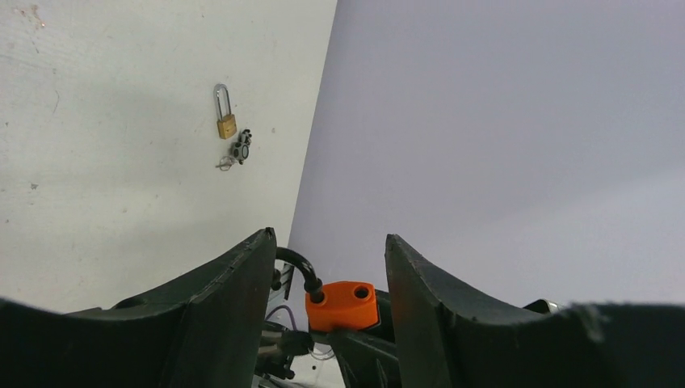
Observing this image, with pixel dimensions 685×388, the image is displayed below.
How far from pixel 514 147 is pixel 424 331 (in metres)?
0.776

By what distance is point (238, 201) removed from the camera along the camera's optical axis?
587 millimetres

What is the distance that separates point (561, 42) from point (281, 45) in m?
0.576

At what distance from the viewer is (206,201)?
0.501 meters

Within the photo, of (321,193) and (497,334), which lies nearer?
(497,334)

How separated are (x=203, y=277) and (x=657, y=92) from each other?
912 millimetres

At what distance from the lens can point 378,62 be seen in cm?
81.2

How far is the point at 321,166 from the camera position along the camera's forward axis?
0.861 m

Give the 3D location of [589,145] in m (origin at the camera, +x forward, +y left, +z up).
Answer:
(0.716, -0.515, 0.109)

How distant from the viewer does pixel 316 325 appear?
20.9 cm

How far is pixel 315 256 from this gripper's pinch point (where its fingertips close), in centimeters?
74.5

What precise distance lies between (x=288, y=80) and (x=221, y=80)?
0.664ft

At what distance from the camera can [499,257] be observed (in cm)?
77.6

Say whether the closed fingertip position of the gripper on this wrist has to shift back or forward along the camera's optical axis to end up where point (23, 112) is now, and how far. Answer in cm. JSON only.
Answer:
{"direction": "forward", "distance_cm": 11.0}

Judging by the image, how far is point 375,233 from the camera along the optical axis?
2.751ft

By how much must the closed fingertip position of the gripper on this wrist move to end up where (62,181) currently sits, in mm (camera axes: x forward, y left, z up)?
(150, 236, 32)

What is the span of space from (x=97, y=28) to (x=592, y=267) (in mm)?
911

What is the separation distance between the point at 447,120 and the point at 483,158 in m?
0.115

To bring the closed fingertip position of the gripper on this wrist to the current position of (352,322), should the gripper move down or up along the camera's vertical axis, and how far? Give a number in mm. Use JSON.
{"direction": "down", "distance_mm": 57}

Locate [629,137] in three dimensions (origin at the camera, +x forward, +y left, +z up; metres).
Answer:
(0.698, -0.584, 0.124)

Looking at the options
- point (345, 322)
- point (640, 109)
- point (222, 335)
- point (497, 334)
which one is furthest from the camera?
point (640, 109)

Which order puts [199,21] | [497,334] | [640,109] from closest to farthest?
[497,334]
[199,21]
[640,109]

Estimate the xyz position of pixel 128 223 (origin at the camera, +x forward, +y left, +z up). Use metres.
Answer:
(0.379, 0.231, -0.027)

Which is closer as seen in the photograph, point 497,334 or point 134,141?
point 497,334

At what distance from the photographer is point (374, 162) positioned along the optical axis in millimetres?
828

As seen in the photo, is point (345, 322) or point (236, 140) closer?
point (345, 322)

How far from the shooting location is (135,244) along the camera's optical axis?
1.296 feet
